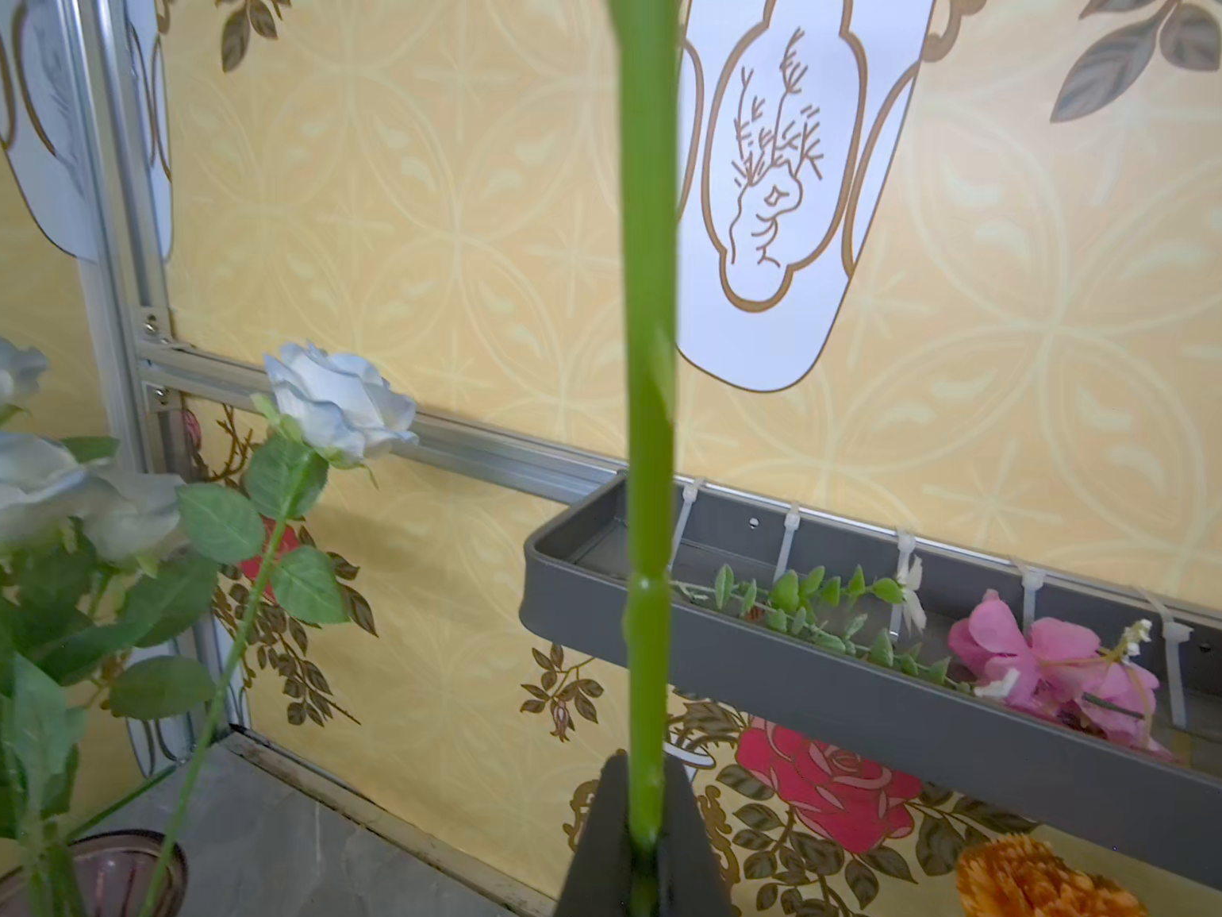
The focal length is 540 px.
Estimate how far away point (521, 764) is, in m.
0.489
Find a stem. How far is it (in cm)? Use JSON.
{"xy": [292, 491], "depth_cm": 30.2}
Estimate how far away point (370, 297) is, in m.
0.416
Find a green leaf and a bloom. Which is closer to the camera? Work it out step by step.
Green leaf: pixel (223, 524), depth ≈ 29.7 cm
Bloom: pixel (847, 795), depth ≈ 38.5 cm
Compare the depths: 29.7 < 38.5
Answer: green leaf
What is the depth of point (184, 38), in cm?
41.2
